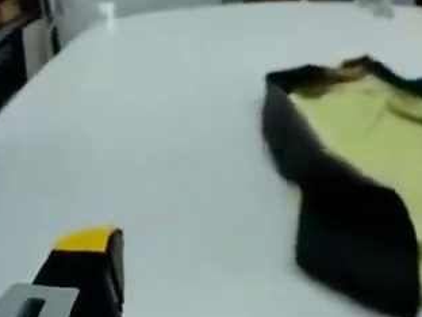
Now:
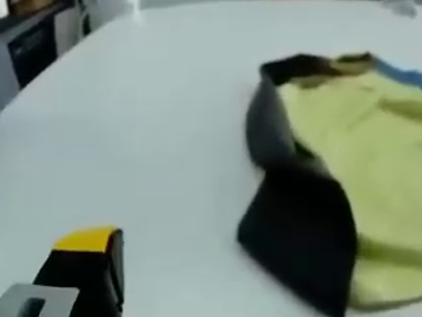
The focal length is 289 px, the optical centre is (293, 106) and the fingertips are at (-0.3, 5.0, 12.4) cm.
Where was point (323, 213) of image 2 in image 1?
[378, 220]
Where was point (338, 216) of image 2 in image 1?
[396, 222]
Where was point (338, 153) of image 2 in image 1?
[365, 158]
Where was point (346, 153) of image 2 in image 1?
[372, 158]
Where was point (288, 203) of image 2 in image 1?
[336, 216]
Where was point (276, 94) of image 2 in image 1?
[291, 103]
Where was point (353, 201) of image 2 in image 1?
[408, 206]
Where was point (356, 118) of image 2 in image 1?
[369, 123]
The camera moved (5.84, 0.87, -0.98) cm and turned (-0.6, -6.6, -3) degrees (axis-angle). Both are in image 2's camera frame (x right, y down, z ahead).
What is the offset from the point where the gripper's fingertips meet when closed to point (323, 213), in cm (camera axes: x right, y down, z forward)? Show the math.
Match in image 1: (378, 220)
Lens distortion: large, but it has little effect on this depth
With the camera's turn undone = (378, 220) rotated by (0.6, 6.6, 3) degrees = (409, 226)
Parallax in x = 409 − 323 = 86 px
Pixels from centre = 409 − 293 = 116 px
Depth = (focal length × move right − pixels from centre × move ahead) / parallax = (289 × 5.84 − 116 × (-0.98)) / 86 = (1687.76 − (-113.68)) / 86 = 1801.44 / 86 = 20.9 cm
Right of the camera ≈ 2.3 cm
Down from the camera ≈ 8.2 cm
From the fingertips = (right, down, depth) − fingertips = (2.3, 8.2, 20.9) − (-0.3, 5.0, 12.4) = (2.6, 3.2, 8.5) cm
Is that point where the fingertips would close? no
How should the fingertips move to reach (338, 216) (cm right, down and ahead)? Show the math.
Match in image 1: (396, 222)
Lens distortion: too large to triangulate
Estimated depth ≈ 20.0 cm
Right of the camera ≈ 3.4 cm
Down from the camera ≈ 8.1 cm
From the fingertips = (right, down, depth) − fingertips = (3.4, 8.1, 20.0) − (-0.3, 5.0, 12.4) = (3.7, 3.1, 7.6) cm
Is that point where the fingertips would close? no
